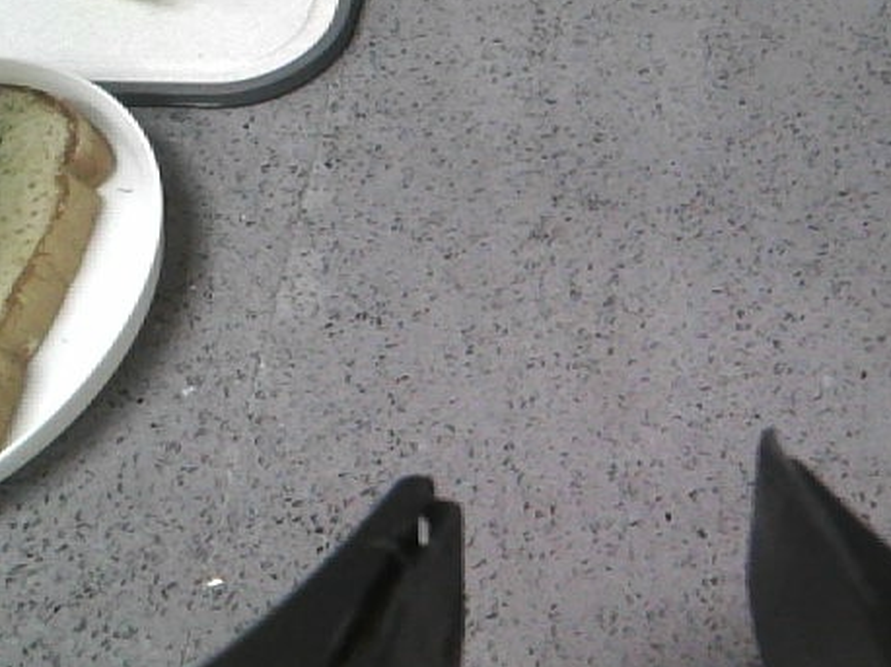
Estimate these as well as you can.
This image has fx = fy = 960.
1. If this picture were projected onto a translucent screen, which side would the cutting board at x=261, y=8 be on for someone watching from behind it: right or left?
right
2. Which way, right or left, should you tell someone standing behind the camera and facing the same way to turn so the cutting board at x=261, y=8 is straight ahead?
left
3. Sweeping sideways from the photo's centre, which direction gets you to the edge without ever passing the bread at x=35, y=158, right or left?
right
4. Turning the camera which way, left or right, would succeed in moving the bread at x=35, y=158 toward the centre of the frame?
left
